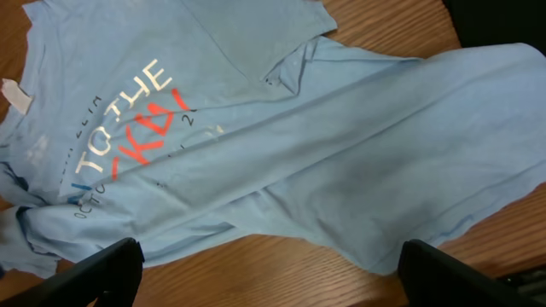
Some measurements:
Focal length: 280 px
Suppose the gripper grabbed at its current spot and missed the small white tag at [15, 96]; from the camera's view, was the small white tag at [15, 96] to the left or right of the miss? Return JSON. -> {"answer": "left"}
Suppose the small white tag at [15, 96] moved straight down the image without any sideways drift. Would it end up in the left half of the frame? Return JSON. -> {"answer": "yes"}
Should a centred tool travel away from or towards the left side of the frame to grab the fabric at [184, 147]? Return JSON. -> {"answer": "towards"}
